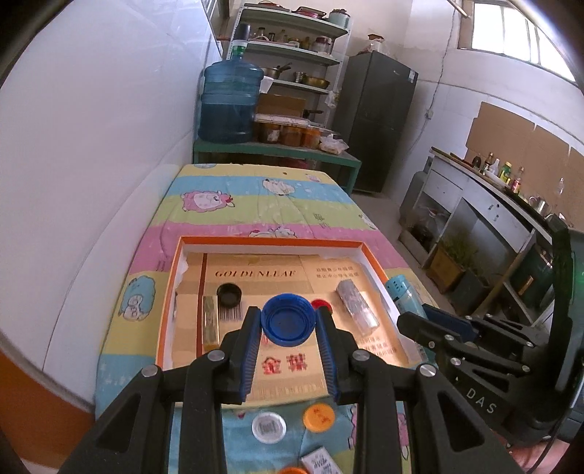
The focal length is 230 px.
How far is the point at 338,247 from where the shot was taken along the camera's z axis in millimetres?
367

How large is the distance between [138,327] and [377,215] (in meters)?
1.954

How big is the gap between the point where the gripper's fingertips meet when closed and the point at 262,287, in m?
0.164

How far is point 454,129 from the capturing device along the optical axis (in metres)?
1.330

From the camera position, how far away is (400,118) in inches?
66.52

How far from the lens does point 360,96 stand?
1.511m

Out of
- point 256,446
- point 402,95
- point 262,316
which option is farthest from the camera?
point 402,95

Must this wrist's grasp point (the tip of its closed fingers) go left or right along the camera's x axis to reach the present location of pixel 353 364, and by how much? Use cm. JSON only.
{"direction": "right", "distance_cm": 2.3}

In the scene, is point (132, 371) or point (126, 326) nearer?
point (132, 371)

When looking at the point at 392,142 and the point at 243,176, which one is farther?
the point at 392,142

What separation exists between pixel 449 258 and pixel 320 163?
168.9cm

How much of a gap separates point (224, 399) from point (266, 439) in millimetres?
146

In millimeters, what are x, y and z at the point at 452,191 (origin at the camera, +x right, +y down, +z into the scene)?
(988, -385, 1054)

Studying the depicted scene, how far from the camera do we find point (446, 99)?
4.243 feet

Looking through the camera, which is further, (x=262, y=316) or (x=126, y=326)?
(x=126, y=326)

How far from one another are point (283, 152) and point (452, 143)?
1.629m

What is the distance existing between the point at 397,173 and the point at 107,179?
247.6 centimetres

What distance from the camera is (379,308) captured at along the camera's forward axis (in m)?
0.301

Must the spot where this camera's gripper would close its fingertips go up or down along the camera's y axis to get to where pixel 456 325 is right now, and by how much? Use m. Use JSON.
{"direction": "down", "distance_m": 0.020}

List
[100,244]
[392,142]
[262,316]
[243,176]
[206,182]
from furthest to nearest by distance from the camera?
[392,142], [243,176], [206,182], [100,244], [262,316]

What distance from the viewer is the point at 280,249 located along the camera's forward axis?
34.4cm

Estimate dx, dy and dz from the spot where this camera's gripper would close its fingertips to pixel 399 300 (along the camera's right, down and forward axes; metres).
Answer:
(0.089, 0.002, 0.031)

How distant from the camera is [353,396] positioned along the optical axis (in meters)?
0.062

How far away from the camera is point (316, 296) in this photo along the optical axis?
29.4cm

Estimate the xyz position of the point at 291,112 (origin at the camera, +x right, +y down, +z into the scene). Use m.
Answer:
(0.011, -0.705, 0.950)

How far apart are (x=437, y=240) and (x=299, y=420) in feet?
4.580

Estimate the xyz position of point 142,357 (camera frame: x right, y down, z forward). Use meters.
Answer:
(-0.154, 0.109, 0.180)
